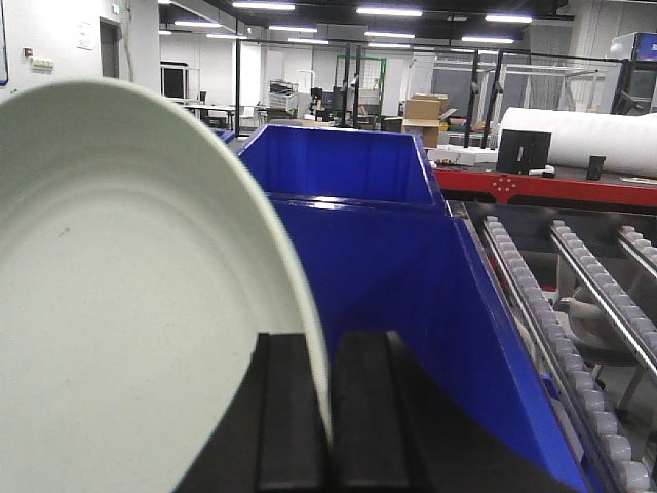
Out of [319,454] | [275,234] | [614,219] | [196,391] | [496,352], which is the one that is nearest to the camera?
[319,454]

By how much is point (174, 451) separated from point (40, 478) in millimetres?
56

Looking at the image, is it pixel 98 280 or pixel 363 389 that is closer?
pixel 363 389

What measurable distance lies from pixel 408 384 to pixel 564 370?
0.677m

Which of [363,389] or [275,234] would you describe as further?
[275,234]

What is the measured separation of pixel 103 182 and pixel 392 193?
98.5 cm

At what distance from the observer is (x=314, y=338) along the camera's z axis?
0.365 ft

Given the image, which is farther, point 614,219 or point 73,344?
point 614,219

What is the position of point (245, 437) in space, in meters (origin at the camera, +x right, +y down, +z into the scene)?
(-0.014, 0.034, 0.085)

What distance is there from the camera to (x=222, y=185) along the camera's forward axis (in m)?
0.156

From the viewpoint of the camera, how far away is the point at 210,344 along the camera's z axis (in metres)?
0.170

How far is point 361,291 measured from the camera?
70.9 cm

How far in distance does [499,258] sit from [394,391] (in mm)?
977

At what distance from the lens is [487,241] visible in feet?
3.643

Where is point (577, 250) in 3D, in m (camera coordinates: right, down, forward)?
(0.500, 0.042, 1.033)

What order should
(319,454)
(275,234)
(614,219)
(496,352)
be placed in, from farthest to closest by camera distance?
1. (614,219)
2. (496,352)
3. (275,234)
4. (319,454)

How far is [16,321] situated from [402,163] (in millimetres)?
989

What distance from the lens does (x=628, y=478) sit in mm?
506

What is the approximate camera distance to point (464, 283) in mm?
576

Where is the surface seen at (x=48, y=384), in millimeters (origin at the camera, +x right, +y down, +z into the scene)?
(-105, 58, 192)

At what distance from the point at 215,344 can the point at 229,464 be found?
0.309ft

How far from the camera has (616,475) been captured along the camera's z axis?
0.519 metres

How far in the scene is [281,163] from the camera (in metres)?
1.154
